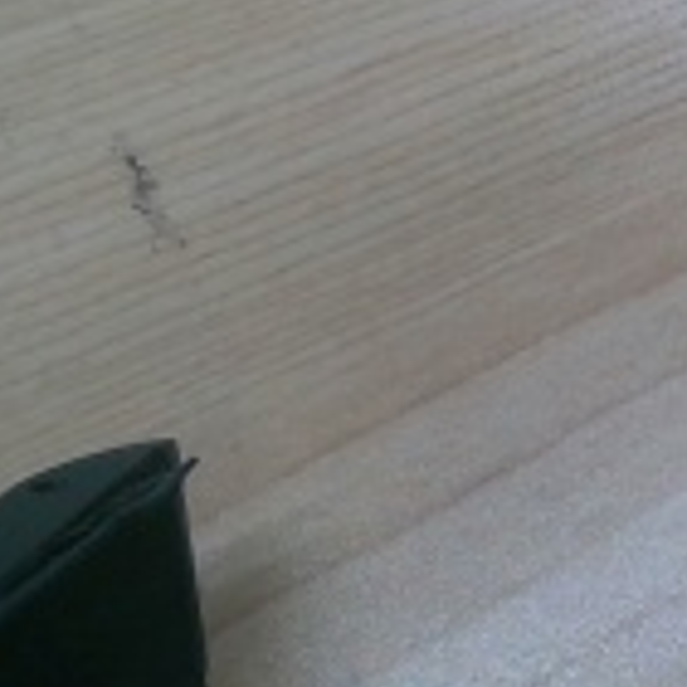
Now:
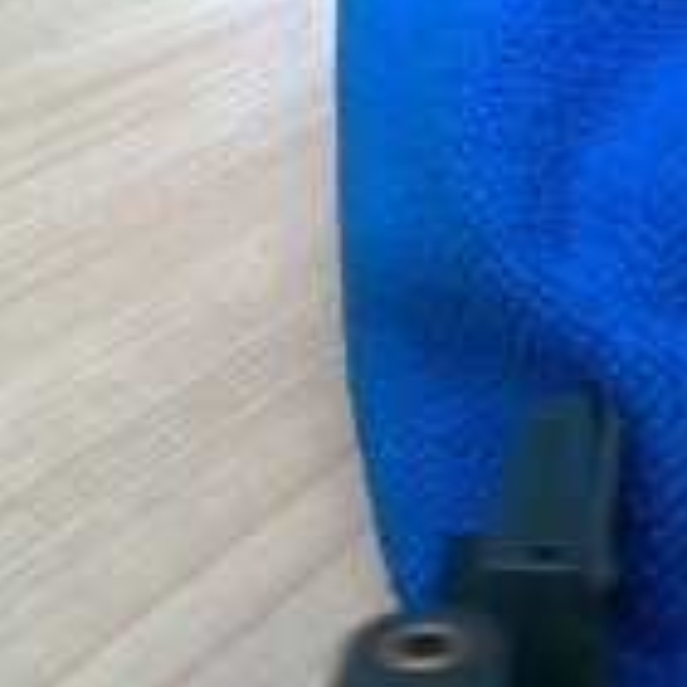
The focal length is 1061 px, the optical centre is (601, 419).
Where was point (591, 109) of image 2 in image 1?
out of view
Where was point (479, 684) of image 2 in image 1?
on the gripper
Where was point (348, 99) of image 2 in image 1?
out of view
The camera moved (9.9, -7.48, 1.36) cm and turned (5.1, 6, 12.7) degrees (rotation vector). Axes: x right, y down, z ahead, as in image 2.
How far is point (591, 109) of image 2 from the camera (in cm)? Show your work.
In image 1: out of view, so can't triangulate
Depth ≈ 11.8 cm
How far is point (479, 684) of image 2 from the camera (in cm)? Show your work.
In image 1: it moves with the camera, so can't triangulate
Depth ≈ 6.5 cm
